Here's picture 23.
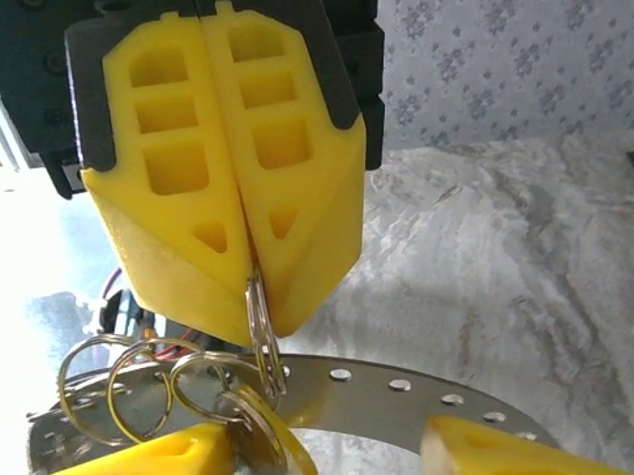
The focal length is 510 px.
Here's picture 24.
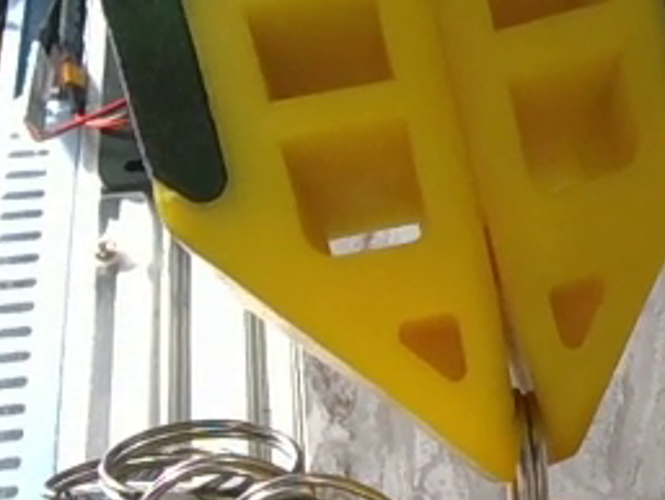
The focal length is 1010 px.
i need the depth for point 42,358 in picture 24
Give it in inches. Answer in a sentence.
The depth of point 42,358 in picture 24 is 16.9 inches.
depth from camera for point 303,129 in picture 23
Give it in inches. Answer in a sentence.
Relative to the camera, point 303,129 in picture 23 sits at a depth of 3.7 inches.
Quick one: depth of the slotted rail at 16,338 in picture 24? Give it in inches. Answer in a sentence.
The distance from the camera to the slotted rail at 16,338 in picture 24 is 17.1 inches.
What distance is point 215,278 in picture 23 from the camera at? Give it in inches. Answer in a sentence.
Seen from the camera, point 215,278 in picture 23 lies at a depth of 3.2 inches.
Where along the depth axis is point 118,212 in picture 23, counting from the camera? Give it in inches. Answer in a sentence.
The distance from the camera to point 118,212 in picture 23 is 3.3 inches.
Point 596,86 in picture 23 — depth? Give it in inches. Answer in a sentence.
Seen from the camera, point 596,86 in picture 23 lies at a depth of 30.8 inches.
